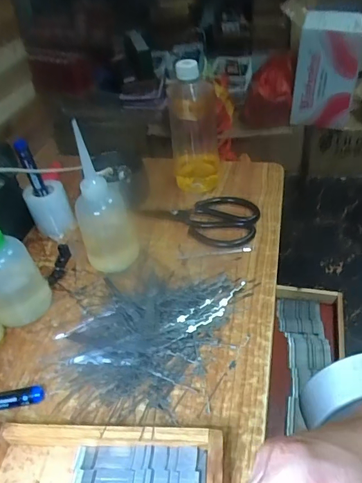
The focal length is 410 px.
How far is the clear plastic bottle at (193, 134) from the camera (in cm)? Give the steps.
Edges: (189, 58), (197, 193)
Real size ≈ 19.4 cm
Size in pixels = √((197 − 189)² + (193 − 58)²) = 135 px
Depth = focal length × real size / size in pixels = 410 × 19.4 / 135 = 58.9 cm
